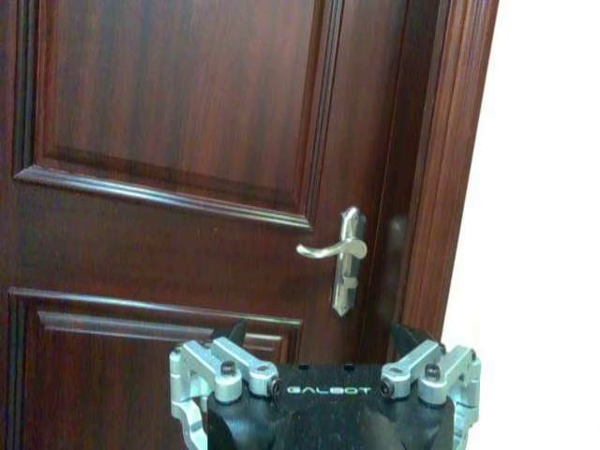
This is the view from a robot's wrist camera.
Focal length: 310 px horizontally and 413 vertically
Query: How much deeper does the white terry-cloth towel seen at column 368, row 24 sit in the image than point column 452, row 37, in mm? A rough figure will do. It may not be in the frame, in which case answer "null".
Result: null
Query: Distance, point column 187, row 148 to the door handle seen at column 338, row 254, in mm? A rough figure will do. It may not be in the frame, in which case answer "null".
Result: 301 mm
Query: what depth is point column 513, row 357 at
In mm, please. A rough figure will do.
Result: 553 mm
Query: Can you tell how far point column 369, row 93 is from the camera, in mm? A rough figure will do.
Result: 559 mm
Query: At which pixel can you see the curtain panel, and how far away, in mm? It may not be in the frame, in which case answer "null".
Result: null
